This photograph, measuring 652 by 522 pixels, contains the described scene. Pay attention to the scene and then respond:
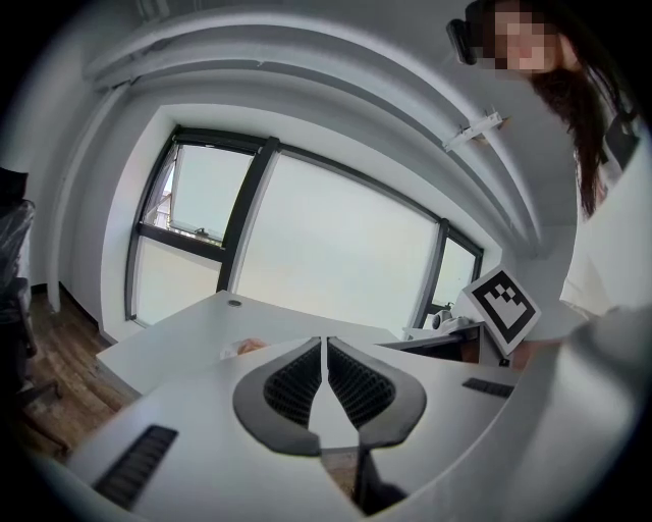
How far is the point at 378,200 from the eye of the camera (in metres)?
1.192

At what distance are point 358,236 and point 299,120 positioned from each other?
34.45 inches

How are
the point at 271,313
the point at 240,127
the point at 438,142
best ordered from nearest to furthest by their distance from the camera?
the point at 271,313, the point at 438,142, the point at 240,127

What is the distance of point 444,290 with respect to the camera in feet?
4.554

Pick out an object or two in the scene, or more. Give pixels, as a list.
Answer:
- large window [326,246]

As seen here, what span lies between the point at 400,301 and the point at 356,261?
589 mm

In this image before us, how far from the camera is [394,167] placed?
0.896 meters

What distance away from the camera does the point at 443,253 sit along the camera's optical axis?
50.28 inches

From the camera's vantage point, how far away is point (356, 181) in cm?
114.1

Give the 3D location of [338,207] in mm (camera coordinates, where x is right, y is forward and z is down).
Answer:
(91, 1121, -405)

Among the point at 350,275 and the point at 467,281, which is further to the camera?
the point at 467,281

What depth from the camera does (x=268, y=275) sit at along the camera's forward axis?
40.75 inches

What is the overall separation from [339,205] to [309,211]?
9.41 inches

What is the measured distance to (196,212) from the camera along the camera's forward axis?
101.2 centimetres

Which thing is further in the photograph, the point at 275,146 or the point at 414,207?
the point at 414,207

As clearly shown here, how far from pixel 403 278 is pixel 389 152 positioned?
3.333ft

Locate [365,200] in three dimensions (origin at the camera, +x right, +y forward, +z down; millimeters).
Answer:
(309, 1166, -488)

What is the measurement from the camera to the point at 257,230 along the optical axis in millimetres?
1002
